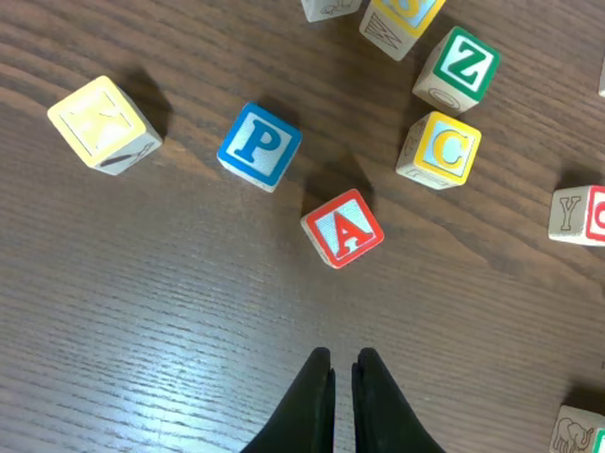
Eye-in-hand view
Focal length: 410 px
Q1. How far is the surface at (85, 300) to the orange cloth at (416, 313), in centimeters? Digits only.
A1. Not found.

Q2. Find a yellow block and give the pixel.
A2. (105, 122)

